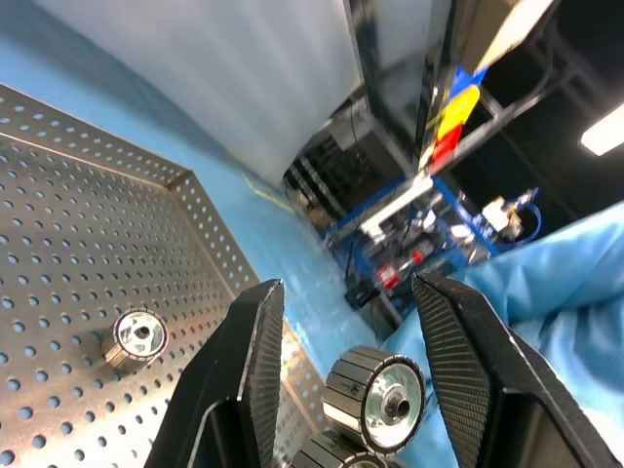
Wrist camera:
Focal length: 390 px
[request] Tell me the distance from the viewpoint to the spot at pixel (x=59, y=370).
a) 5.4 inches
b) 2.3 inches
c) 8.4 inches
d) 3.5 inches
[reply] c
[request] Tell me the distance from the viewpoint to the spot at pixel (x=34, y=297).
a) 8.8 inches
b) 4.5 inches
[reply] a
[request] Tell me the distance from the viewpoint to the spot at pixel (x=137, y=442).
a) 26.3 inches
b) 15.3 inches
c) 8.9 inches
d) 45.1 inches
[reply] c
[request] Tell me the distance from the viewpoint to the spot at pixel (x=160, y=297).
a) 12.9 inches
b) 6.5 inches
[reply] a
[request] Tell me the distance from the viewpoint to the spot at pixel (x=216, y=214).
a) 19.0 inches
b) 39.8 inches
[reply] a
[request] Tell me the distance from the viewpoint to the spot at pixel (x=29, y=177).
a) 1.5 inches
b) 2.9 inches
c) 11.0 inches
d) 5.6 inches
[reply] c
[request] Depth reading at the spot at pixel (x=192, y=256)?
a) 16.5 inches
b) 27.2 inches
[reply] a
